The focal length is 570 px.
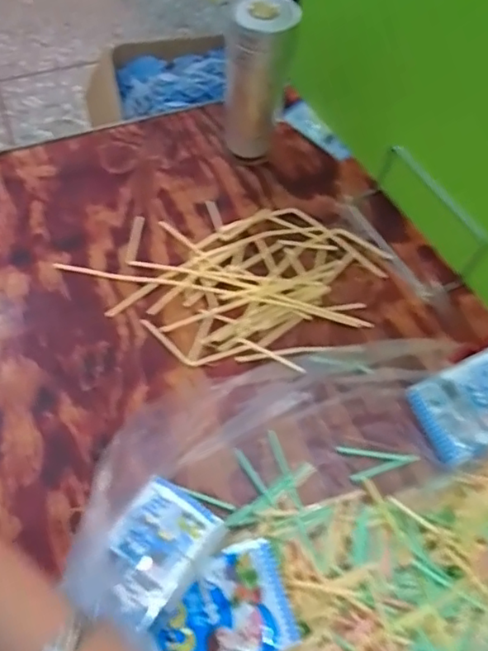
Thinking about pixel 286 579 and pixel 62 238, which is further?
pixel 62 238

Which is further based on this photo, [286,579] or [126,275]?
[126,275]

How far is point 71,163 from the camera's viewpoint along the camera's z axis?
650mm

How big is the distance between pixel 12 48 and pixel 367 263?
4.925ft

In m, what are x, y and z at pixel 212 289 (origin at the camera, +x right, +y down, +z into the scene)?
(-0.032, -0.037, 0.574)

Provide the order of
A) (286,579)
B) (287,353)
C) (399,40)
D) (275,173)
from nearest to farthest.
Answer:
(286,579)
(287,353)
(275,173)
(399,40)

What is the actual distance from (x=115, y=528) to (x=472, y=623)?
0.870 feet

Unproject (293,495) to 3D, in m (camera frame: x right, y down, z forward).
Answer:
(0.040, 0.138, 0.494)

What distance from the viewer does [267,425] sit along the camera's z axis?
20.27 inches

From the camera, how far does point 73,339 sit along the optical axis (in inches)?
21.86

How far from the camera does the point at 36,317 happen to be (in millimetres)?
563

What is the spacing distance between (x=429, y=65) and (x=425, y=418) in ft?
1.94

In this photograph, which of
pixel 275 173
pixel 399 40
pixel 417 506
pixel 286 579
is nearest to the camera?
pixel 286 579

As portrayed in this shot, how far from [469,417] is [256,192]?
32.3cm

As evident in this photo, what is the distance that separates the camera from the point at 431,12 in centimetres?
79.2

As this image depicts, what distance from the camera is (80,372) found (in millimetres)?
532

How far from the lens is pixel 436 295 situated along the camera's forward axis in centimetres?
61.2

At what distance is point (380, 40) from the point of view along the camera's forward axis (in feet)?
2.64

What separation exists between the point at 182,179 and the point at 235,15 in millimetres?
192

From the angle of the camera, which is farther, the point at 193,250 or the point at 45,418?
the point at 193,250

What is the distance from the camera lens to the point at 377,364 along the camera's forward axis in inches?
21.52

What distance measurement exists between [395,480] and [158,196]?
378mm

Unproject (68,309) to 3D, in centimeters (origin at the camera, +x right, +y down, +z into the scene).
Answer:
(-17.7, -1.7, 56.9)
